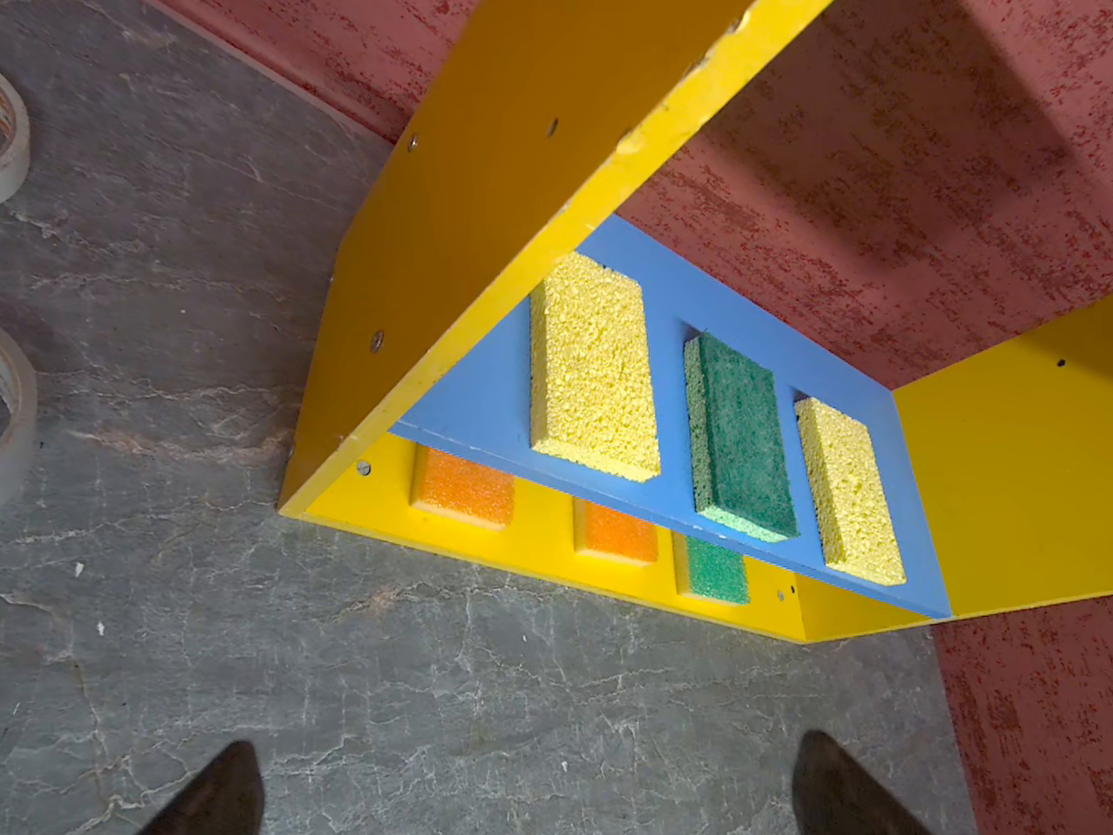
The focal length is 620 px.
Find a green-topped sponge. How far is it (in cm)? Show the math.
Position in the image: (740, 486)
Edges: (718, 339), (749, 534)
Span in pixels = sqrt((749 - 718)^2 + (534 - 339)^2) = 197 px
True span: about 12.0 cm
Distance from the camera = focal length * true span / span in pixels = 620 * 12.0 / 197 = 37.8 cm
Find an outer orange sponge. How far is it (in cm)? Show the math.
Position in the image: (464, 491)
Edges: (413, 475), (514, 504)
Span in pixels = sqrt((514 - 413)^2 + (504 - 475)^2) = 105 px
True span: about 7.2 cm
Distance from the camera = focal length * true span / span in pixels = 620 * 7.2 / 105 = 42.5 cm
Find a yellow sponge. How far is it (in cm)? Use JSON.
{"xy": [593, 422], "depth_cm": 31.8}
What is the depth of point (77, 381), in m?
0.33
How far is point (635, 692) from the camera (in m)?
0.47
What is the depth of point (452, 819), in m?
0.36
